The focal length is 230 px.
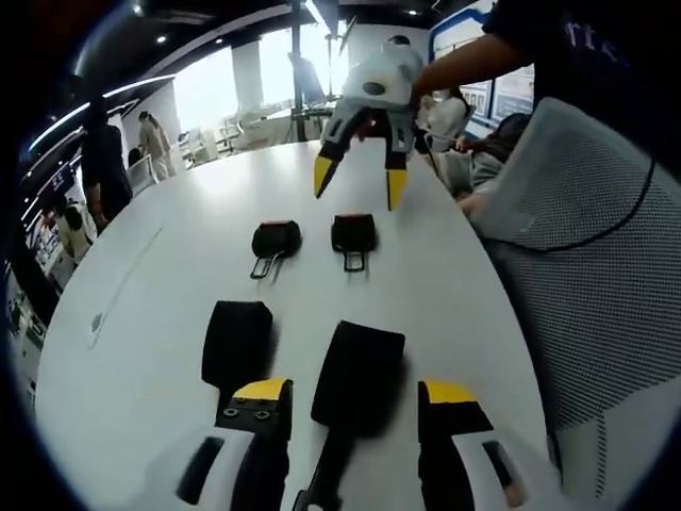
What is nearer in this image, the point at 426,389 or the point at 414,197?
the point at 426,389

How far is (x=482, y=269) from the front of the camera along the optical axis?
0.739 feet

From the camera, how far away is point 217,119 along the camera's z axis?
2446 mm

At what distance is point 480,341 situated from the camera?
169 millimetres

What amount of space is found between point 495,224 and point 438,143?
4.083ft

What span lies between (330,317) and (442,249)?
0.498 ft

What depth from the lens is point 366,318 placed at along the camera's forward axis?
0.638 feet

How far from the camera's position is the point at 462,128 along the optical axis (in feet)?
3.711

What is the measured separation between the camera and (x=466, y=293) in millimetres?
206

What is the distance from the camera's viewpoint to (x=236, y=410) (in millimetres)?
70

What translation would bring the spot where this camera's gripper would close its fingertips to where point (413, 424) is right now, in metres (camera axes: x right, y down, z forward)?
(0.042, 0.050, 0.015)

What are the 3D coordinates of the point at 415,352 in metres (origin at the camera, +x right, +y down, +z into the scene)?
(0.053, 0.065, 0.169)

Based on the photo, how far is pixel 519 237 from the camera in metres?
0.212

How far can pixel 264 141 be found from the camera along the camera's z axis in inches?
74.95

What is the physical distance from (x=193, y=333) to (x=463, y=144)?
937 mm

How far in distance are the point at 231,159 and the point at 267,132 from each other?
5.370 ft

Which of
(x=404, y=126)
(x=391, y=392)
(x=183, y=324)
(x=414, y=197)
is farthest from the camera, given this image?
(x=414, y=197)

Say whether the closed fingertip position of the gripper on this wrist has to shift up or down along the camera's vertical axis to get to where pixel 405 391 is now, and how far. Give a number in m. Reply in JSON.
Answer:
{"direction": "down", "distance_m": 0.030}

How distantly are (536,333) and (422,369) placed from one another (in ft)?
0.453

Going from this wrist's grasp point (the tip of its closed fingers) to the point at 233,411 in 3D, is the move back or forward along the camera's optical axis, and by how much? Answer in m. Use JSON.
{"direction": "back", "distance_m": 0.047}

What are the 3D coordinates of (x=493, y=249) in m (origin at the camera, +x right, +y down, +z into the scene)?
(0.185, -0.030, 0.250)

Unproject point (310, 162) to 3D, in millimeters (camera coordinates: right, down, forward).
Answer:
(-92, -252, 466)

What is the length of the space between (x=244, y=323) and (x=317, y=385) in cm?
7.5

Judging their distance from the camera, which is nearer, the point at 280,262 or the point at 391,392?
the point at 391,392

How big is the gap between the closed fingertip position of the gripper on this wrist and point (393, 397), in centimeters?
5.4

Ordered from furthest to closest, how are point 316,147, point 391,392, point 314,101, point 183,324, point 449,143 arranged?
point 449,143, point 314,101, point 316,147, point 183,324, point 391,392
